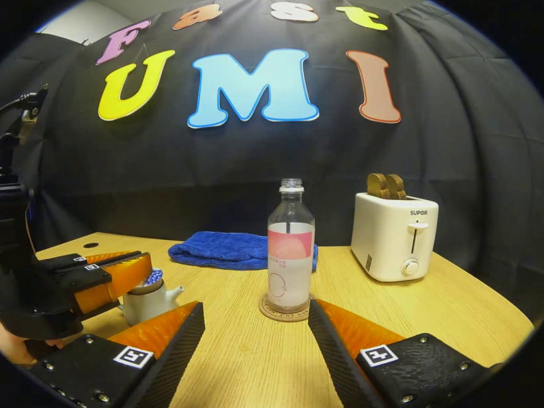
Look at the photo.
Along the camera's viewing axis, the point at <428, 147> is 0.481 m out.
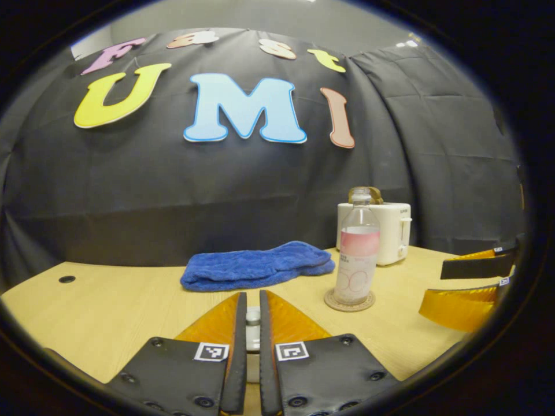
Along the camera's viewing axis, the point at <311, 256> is 0.452 m out.
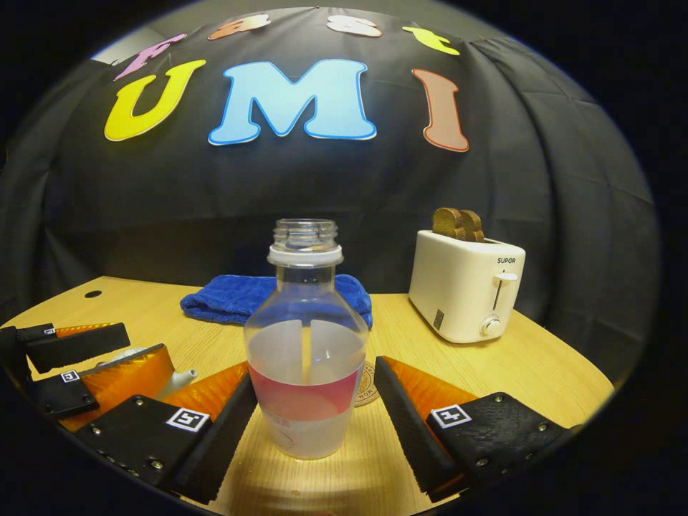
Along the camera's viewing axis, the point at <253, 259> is 0.429 m out.
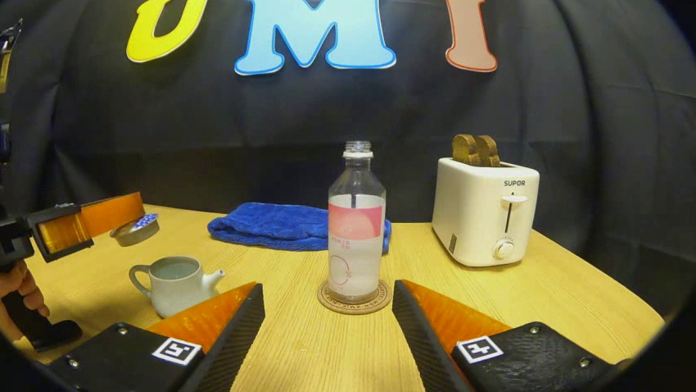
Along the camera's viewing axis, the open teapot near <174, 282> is 0.181 m out.
